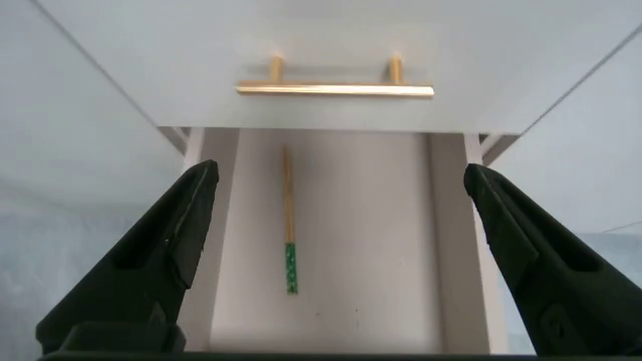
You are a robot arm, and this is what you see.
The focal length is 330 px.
The spot at [72, 203] appears at a camera distance of 59 cm.
Of the spot at [313, 16] and the spot at [472, 151], the one with the larger depth is the spot at [472, 151].
Of the spot at [473, 278] and the spot at [378, 206], the one farther from the camera is the spot at [378, 206].
